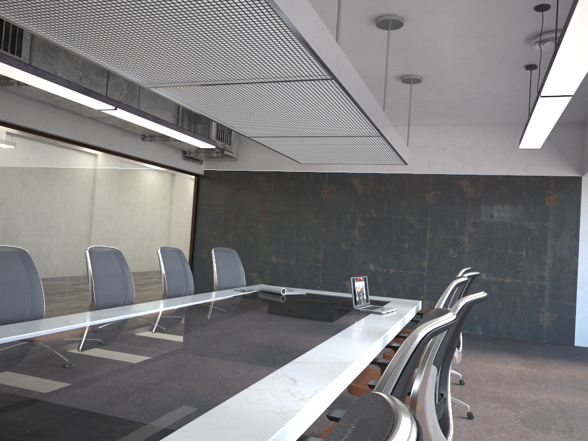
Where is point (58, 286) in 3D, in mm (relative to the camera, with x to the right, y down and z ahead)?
(-3125, 879, 6752)

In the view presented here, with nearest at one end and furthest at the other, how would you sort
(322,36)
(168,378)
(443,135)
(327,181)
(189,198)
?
(168,378), (322,36), (443,135), (327,181), (189,198)

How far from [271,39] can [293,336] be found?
5.49ft

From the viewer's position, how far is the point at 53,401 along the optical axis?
1679 millimetres

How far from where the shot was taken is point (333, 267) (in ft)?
29.3

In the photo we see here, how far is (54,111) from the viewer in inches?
251

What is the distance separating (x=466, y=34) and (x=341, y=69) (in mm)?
2315

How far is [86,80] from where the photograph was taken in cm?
560

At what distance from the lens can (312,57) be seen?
275 centimetres

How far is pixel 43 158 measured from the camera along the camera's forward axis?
6.42 meters

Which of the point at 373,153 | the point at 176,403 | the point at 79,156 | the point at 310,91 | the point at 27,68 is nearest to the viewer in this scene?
the point at 176,403

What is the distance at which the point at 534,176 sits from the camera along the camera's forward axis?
791 centimetres

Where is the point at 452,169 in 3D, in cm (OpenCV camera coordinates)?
(259, -84, 832)

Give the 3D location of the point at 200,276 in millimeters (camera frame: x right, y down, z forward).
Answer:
(-1795, 1077, 9795)

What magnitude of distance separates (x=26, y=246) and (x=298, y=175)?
4643 mm

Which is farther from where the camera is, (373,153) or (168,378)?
(373,153)

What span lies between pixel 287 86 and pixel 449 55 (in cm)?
278

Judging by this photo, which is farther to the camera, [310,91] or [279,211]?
[279,211]

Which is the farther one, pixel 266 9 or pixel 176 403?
pixel 266 9

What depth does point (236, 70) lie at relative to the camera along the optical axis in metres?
3.05

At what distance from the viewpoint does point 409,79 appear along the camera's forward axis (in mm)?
6075

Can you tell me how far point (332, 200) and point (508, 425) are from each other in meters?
5.52

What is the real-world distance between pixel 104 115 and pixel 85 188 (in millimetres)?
1385
